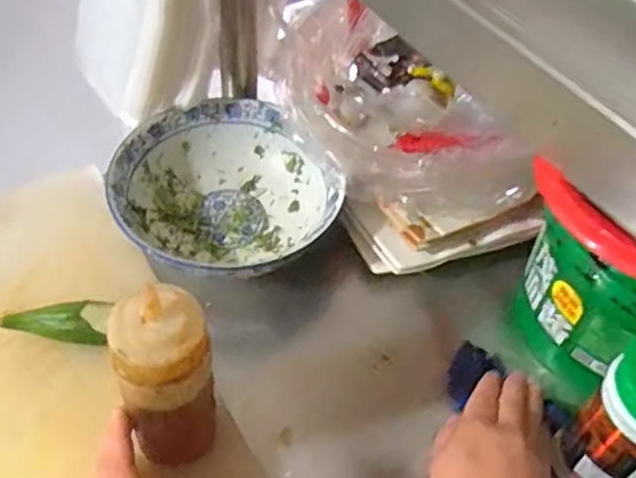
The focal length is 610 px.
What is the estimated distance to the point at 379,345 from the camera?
1.848ft

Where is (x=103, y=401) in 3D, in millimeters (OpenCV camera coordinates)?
(-166, 126, 457)

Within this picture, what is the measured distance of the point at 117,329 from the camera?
0.33m

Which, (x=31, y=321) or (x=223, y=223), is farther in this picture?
(x=223, y=223)

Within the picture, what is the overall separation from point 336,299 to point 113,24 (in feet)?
1.06

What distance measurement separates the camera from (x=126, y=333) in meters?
0.33

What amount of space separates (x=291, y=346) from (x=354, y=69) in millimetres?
249

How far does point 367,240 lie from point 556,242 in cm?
15.3

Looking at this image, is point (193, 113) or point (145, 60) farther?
point (193, 113)

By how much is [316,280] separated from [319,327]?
43 mm

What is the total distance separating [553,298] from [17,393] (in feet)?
1.36

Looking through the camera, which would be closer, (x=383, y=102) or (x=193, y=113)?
(x=383, y=102)

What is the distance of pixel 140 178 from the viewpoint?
554 mm

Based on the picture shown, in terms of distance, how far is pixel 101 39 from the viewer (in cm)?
54.6

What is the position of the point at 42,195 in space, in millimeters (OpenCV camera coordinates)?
(-280, -44, 590)

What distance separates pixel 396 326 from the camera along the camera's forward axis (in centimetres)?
56.6

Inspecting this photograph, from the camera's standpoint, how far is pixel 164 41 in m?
0.51

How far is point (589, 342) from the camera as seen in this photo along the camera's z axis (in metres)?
0.47

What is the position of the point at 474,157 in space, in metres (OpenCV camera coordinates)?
(0.124, -0.065, 0.510)

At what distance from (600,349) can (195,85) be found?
1.288ft

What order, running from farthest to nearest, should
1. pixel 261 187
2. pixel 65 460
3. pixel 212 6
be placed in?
pixel 261 187
pixel 212 6
pixel 65 460

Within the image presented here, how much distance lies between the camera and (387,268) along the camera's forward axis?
54.2 centimetres

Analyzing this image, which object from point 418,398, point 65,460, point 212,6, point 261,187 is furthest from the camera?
point 261,187
